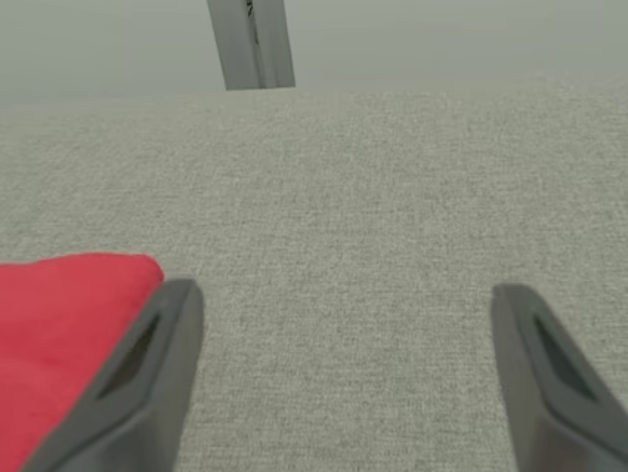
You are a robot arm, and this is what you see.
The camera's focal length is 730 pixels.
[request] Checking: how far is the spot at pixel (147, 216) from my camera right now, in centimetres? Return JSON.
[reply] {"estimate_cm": 32.6}
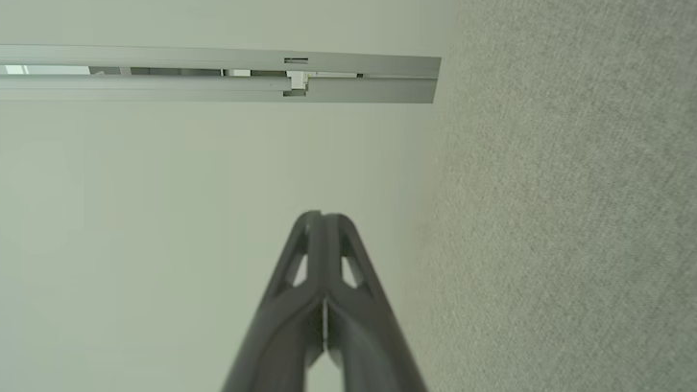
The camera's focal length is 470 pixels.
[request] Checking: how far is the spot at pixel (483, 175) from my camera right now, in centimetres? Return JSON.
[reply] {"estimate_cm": 30.9}
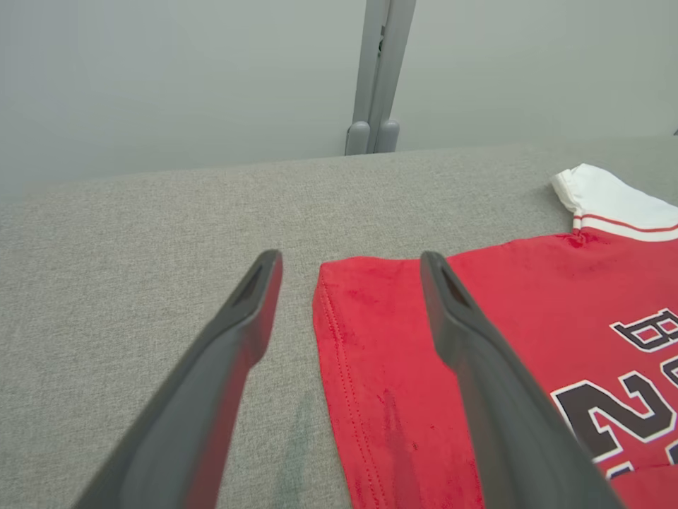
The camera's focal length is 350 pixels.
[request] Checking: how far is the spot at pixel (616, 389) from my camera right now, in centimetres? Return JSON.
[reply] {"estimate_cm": 22.8}
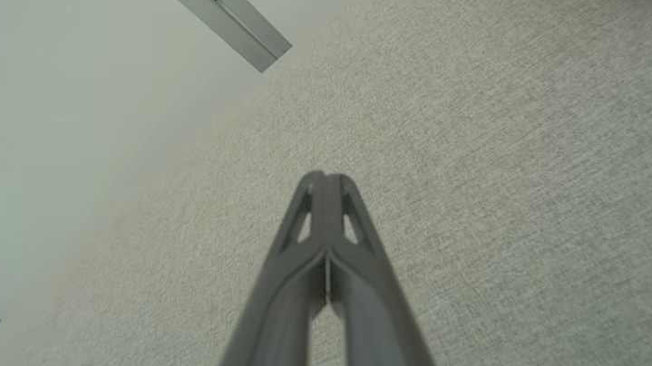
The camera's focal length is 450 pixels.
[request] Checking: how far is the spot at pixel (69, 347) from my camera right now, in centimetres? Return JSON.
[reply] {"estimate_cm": 38.1}
